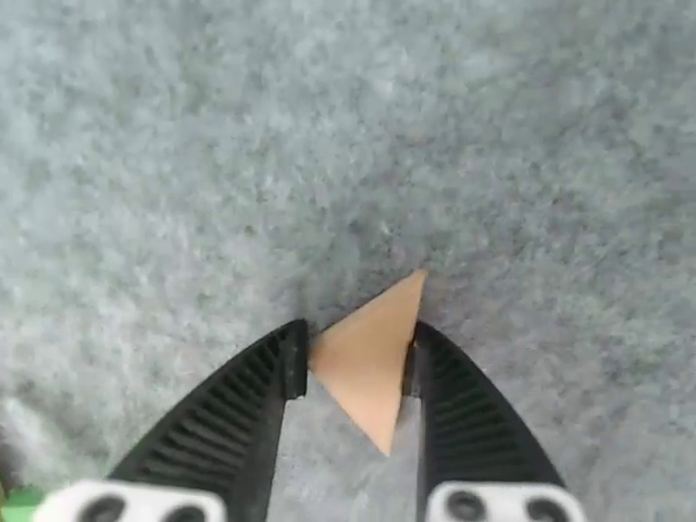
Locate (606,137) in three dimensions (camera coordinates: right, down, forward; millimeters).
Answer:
(57, -25, 107)

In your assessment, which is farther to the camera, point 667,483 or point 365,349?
point 667,483

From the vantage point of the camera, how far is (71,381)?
0.408ft

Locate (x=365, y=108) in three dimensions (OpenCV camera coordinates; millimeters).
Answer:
(5, -31, 105)

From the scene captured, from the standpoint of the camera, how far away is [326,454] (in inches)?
5.18

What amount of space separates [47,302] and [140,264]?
2.5cm

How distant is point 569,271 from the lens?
4.57 inches

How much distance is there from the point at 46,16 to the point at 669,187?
0.137 metres

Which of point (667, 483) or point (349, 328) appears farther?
point (667, 483)

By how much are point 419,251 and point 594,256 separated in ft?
0.133

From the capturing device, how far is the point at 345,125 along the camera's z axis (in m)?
0.106

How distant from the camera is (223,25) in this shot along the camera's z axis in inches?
3.95

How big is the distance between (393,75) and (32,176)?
0.082 meters

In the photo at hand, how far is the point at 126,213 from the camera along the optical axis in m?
0.112

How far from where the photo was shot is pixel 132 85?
10.4 cm

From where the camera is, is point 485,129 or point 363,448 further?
point 363,448

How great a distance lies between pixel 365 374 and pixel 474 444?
0.108 ft

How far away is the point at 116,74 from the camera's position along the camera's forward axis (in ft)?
0.338

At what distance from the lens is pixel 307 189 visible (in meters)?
0.110

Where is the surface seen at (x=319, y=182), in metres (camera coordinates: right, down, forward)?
(-0.005, -0.016, 0.110)

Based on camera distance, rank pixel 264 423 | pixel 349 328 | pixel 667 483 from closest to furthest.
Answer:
pixel 264 423, pixel 349 328, pixel 667 483

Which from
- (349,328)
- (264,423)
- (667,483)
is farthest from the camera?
(667,483)

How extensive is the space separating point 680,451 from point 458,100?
11.0 centimetres
